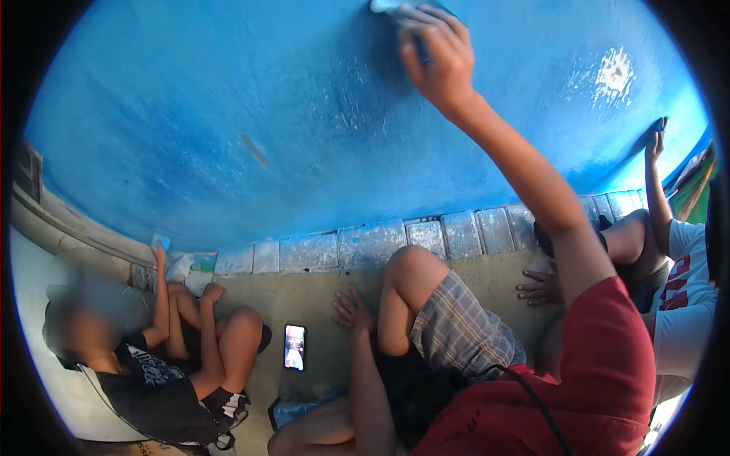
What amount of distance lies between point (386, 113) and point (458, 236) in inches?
17.22

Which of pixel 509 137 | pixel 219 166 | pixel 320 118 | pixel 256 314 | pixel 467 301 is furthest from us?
pixel 256 314

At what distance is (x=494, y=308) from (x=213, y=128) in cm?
75.8

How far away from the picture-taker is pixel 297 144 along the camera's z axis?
379 millimetres

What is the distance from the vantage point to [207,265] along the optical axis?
34.17 inches

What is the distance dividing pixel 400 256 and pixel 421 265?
0.058 m

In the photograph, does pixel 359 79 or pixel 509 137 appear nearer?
pixel 509 137

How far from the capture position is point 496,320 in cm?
47.8

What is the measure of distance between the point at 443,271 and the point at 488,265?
196 millimetres

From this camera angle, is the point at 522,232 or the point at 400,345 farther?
the point at 522,232

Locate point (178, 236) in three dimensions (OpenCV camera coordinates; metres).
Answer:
(-0.760, 0.018, 0.711)

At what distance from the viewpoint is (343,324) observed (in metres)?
0.614

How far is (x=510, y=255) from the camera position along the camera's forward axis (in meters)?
0.588

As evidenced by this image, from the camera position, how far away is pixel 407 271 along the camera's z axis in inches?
20.19

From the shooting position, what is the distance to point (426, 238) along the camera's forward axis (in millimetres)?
665

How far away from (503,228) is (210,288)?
96.9 centimetres

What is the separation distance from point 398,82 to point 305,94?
5.15 inches

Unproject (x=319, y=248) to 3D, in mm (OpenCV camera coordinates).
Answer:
(-151, 54, 729)

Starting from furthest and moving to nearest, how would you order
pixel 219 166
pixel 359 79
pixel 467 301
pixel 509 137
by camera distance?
1. pixel 467 301
2. pixel 219 166
3. pixel 359 79
4. pixel 509 137

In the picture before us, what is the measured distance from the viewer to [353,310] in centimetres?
61.7

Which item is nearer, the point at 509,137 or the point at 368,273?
the point at 509,137

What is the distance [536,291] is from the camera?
1.720ft

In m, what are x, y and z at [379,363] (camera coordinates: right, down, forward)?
(0.029, 0.315, 0.496)
